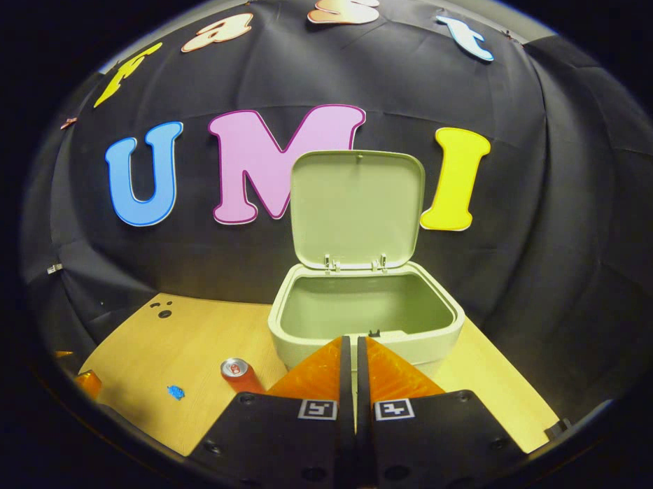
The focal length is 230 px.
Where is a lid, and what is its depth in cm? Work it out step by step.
Location: (357, 209)
Edges: (290, 209), (421, 209)
Size in pixels = 421 − 290 = 131 px
Real size ≈ 18.9 cm
Distance = focal length × real size / size in pixels = 230 × 18.9 / 131 = 33.2 cm
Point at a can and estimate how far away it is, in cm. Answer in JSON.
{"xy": [239, 374], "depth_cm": 27.1}
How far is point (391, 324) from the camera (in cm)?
37.6
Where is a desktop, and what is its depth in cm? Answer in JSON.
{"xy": [183, 342], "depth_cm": 42.1}
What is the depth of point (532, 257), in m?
0.548
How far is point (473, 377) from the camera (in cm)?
34.6
